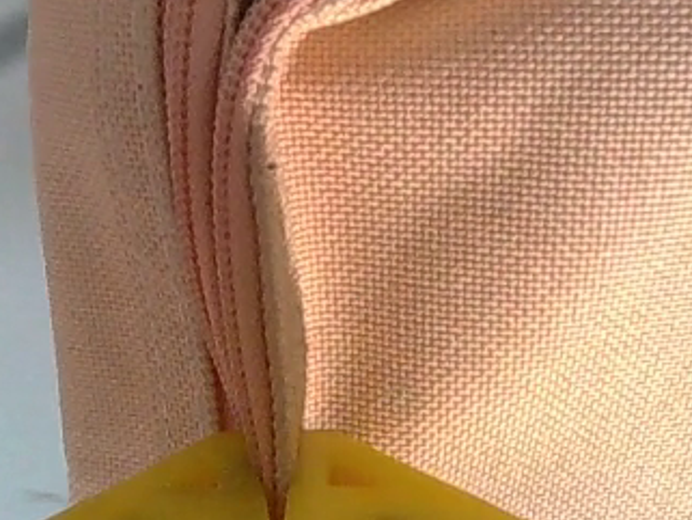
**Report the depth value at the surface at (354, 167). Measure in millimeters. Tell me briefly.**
The depth is 86mm.

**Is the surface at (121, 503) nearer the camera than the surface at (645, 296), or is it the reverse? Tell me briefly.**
The surface at (121, 503) is in front.

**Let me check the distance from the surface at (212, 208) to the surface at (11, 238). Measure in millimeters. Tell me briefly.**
Estimated: 87mm.

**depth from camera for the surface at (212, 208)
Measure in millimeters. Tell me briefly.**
It's roughly 80mm from the lens.

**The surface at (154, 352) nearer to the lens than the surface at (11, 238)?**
Yes.

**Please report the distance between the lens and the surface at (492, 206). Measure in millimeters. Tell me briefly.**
Roughly 89mm from the viewpoint.

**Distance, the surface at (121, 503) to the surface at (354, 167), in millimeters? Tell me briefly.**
I'd say 38mm.

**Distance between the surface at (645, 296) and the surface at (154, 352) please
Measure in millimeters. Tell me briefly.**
Just about 54mm.

